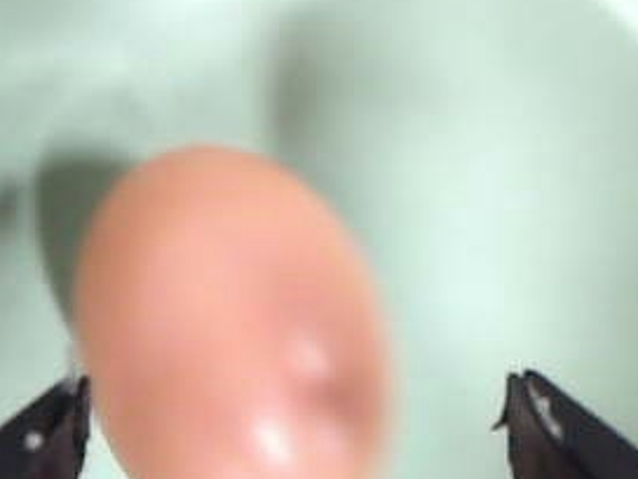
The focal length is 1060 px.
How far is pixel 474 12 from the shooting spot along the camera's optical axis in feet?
0.48

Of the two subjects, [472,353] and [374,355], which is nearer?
[374,355]

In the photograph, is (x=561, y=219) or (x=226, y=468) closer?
(x=226, y=468)

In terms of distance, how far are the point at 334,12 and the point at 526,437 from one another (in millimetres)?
68

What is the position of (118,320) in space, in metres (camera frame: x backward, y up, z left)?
(-0.144, -0.011, 0.027)

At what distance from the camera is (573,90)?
0.15 metres

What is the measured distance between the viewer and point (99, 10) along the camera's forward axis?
148 millimetres

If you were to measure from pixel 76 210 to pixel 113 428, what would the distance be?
0.04 meters

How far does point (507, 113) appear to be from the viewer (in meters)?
0.16

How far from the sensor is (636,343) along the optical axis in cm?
15.5

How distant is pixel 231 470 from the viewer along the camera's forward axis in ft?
0.45

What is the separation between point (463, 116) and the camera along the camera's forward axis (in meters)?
0.16

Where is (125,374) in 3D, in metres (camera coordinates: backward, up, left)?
(-0.143, -0.018, 0.026)

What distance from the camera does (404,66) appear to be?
0.525 ft

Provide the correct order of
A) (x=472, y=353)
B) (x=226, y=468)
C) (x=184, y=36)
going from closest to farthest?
(x=226, y=468) < (x=184, y=36) < (x=472, y=353)

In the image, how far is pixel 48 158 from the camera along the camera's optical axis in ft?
0.56

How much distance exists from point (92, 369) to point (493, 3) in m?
0.07

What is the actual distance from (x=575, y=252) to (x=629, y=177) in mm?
18

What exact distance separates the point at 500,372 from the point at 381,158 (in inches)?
1.59

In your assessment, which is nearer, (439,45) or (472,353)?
(439,45)

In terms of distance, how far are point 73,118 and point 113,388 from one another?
0.160 ft

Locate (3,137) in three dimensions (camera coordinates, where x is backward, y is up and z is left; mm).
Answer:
(-166, 16, 49)

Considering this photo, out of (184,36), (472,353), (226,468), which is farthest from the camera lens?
(472,353)
